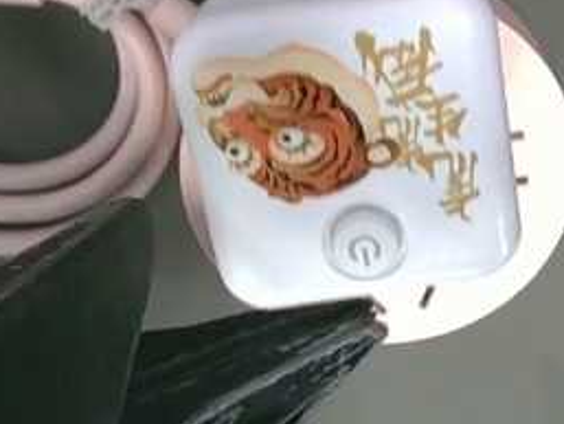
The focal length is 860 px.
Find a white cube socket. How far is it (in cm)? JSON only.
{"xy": [336, 73], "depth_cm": 14.5}
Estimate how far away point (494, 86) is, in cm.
14.8
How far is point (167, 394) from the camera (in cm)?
17.2
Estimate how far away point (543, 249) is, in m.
0.227
